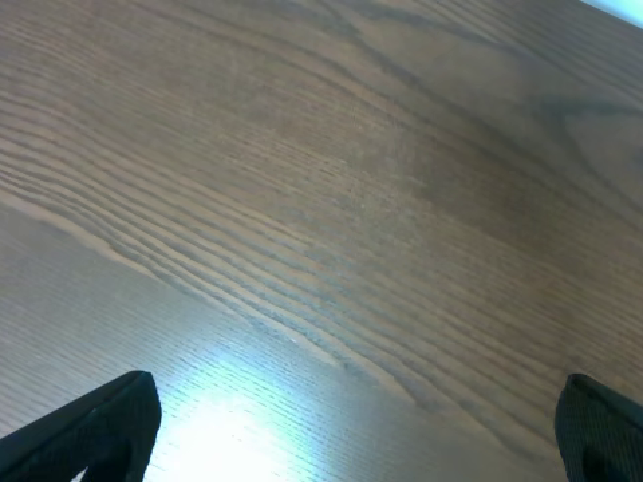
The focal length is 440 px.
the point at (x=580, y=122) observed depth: 33.3 centimeters.
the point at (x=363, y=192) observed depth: 34.0 centimeters.
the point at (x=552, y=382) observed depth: 31.6 centimeters.
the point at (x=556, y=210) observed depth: 32.8 centimeters.
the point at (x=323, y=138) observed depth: 34.6 centimeters.
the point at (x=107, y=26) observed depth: 36.8 centimeters.
